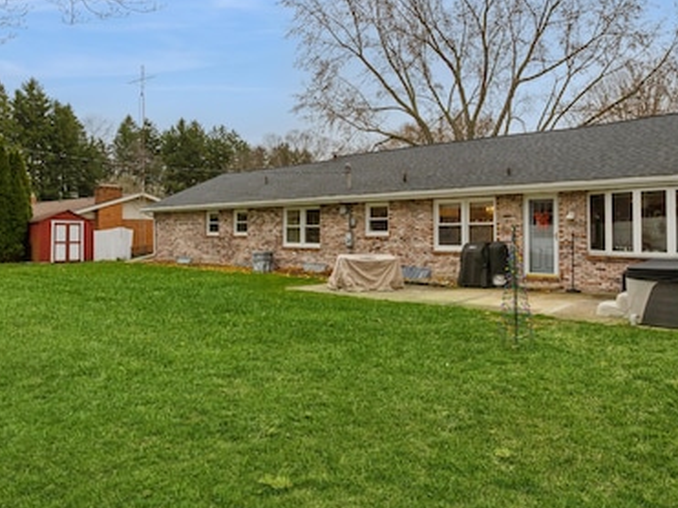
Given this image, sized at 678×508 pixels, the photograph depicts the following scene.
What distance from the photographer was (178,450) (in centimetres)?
395

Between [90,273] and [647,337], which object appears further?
[90,273]

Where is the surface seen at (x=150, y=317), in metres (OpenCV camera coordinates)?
(-2.85, 0.95, 9.03)

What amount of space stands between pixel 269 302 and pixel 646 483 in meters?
7.65

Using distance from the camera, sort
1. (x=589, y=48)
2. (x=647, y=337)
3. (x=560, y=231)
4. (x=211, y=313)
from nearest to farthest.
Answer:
1. (x=647, y=337)
2. (x=211, y=313)
3. (x=560, y=231)
4. (x=589, y=48)

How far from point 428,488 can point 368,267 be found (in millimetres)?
9268

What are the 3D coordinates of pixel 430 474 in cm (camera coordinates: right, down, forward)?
(55, 131, 357)

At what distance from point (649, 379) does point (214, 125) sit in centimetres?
4947

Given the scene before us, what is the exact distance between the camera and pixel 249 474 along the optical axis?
3.58 m

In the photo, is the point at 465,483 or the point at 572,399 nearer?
the point at 465,483

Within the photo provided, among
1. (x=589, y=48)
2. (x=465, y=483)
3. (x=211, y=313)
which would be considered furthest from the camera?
(x=589, y=48)

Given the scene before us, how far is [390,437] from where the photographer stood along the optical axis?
4.15 metres

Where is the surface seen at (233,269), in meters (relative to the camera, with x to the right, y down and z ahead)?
(-3.36, 0.47, 18.77)

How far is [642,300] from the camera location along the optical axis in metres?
8.11

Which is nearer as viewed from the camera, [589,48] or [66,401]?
[66,401]

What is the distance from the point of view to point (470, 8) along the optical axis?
25.8m

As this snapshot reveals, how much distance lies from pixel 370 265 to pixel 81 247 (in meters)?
16.3

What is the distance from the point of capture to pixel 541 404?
4.79m

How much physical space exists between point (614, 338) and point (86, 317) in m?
7.44

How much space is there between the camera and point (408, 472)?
359 centimetres

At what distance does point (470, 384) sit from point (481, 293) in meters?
6.69

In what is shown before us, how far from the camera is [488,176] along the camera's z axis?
44.9 feet

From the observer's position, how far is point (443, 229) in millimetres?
14257
